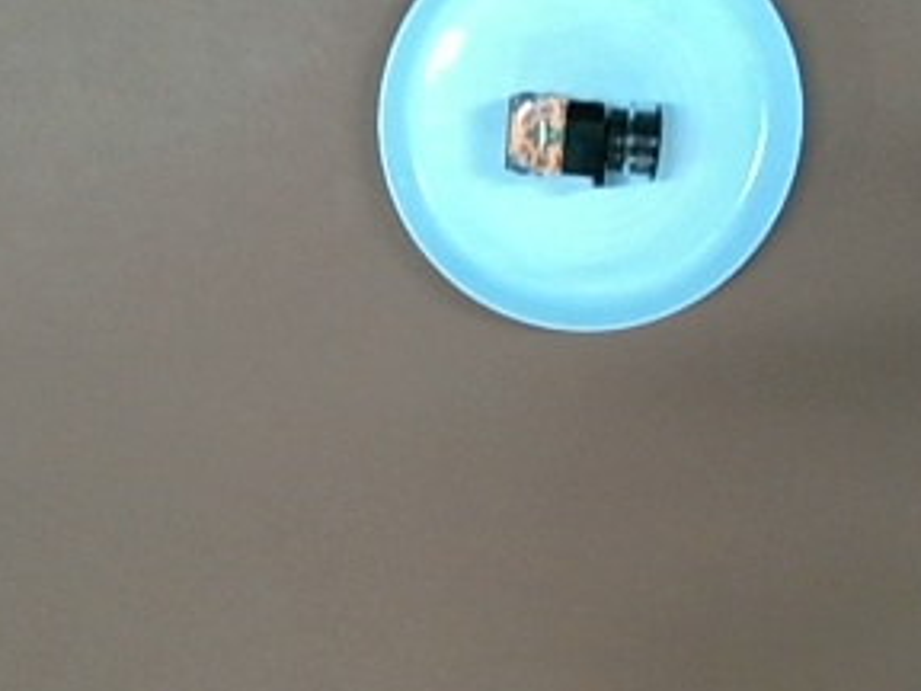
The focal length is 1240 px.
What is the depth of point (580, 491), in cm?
59.7
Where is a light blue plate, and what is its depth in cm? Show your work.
Location: (599, 1)
Endpoints: (378, 118), (801, 118)
Size in the image = 801 - 378 = 423 px
Actual size: about 18.6 cm
Distance = focal length * actual size / size in the image = 1240 * 18.6 / 423 = 54.5 cm
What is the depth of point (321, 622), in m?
0.624
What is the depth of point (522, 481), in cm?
59.9
